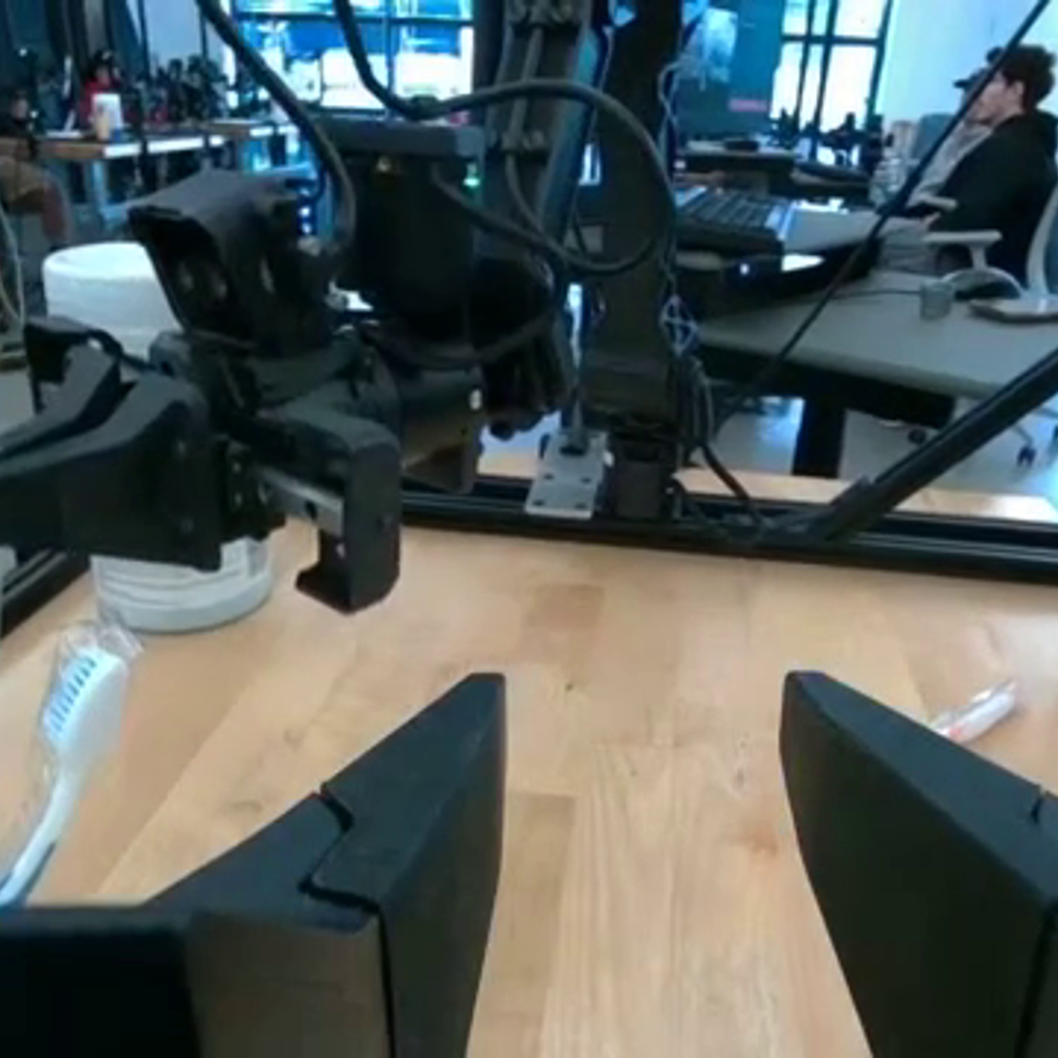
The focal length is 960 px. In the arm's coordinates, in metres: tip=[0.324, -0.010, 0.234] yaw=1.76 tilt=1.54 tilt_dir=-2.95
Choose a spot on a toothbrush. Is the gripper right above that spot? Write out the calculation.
Toothbrush: pixel (83, 709)
Where the gripper would land: below the picture
Offset right in the picture ≈ -0.123 m
Offset up in the picture ≈ 0.104 m
Picture right, in the arm's axes = (cos(yaw), sin(yaw)) = (cos(1.76), sin(1.76)) = (-0.188, 0.982)
Picture up, in the arm's axes = (-sin(yaw), cos(yaw)) = (-0.982, -0.188)
Move = offset right × picture right + offset up × picture up = -0.123 × (-0.188, 0.982) + 0.104 × (-0.982, -0.188) = (-0.079, -0.140) m
New position = tip + move = (0.324, -0.010) + (-0.079, -0.140) = (0.245, -0.150) m
Distance to move = √((-0.079)² + (-0.140)²) = 0.161 m
Lined up (within 0.02 m)? 0.161 ≥ 0.02, so no
